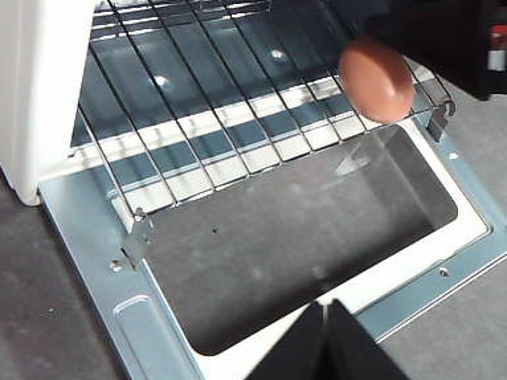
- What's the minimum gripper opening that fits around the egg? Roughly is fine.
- roughly 5 centimeters
